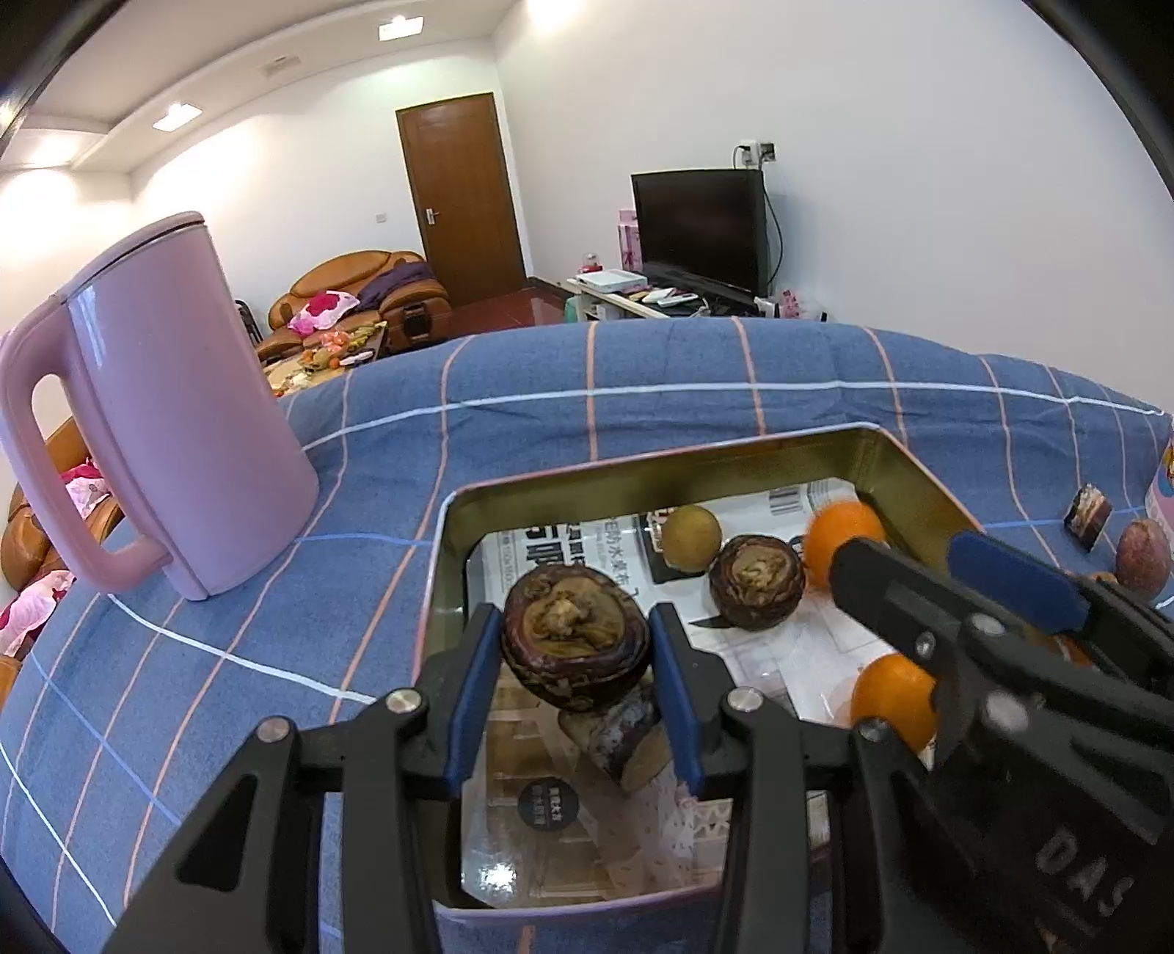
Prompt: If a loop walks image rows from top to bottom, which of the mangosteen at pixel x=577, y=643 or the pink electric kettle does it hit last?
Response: The mangosteen.

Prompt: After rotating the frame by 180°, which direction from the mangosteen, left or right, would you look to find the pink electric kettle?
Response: Right.

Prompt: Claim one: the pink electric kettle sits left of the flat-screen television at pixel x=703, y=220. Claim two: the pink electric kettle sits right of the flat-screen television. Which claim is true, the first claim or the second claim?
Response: The first claim.

